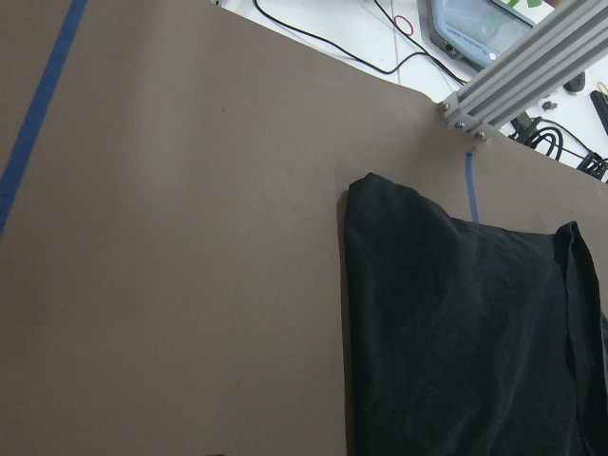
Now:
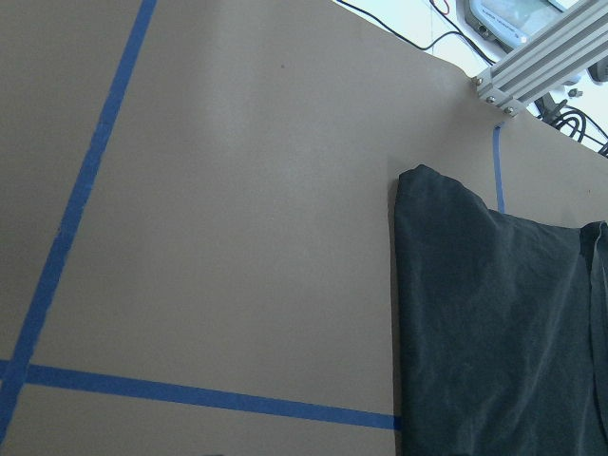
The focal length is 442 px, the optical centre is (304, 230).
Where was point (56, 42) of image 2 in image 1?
out of view
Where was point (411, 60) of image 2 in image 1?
[372, 90]
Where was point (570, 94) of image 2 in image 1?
[544, 107]
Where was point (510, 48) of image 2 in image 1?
[480, 66]
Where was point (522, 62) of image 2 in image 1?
[492, 83]
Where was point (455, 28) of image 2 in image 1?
[420, 49]
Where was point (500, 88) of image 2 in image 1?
[469, 113]
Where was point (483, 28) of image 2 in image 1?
[449, 47]
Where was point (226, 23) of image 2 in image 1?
[155, 65]
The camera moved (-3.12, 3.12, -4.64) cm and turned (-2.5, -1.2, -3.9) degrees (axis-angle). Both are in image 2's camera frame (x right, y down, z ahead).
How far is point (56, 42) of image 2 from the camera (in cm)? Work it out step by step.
Match in image 1: out of view, so can't triangulate
Estimated depth ~ 30.9 cm
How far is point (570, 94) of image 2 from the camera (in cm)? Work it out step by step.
Match in image 1: (544, 107)
Lens distortion: small
Without the rotation = (544, 107) rotated by (2.5, 1.2, 3.9) degrees = (568, 102)
Disparity in y = 102 - 94 = 8 px, too small to triangulate
Estimated depth ~ 91.2 cm
